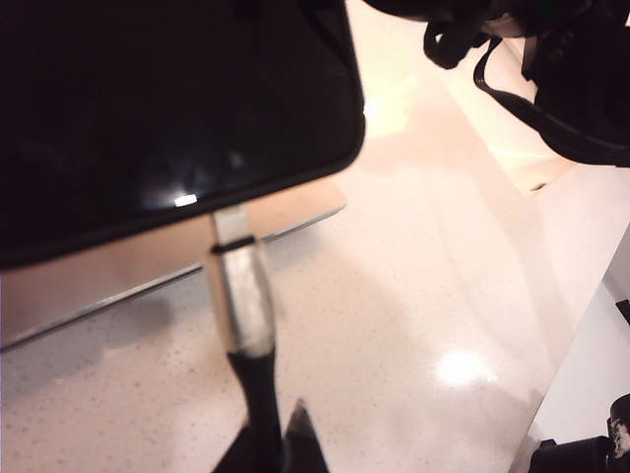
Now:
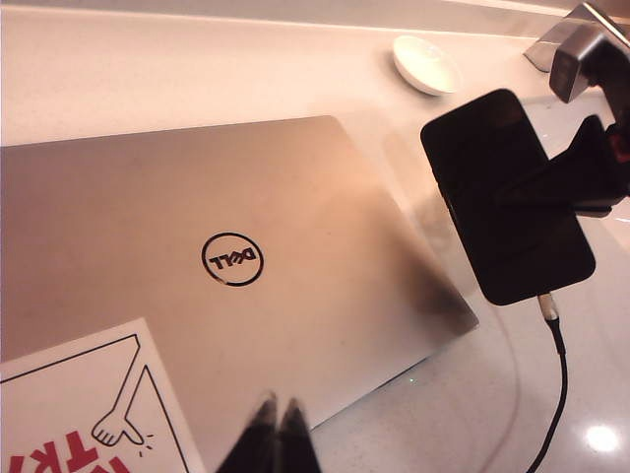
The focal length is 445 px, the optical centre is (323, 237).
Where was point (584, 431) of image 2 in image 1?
[453, 327]
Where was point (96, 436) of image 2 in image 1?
out of view
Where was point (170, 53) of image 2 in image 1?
out of view
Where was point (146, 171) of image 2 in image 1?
out of view
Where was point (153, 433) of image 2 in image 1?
out of view
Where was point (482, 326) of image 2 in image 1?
[352, 214]
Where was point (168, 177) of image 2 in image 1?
out of view
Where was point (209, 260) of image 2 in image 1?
out of view
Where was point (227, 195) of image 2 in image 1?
out of view
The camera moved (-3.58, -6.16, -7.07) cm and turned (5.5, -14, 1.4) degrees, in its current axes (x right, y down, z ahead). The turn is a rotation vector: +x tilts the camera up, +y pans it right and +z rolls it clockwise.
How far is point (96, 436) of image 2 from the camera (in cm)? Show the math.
Same point in image 1: out of view, so can't triangulate
Depth by eye ≈ 20.7 cm
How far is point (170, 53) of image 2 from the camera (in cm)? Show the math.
Same point in image 1: out of view, so can't triangulate
Depth by eye ≈ 40.5 cm
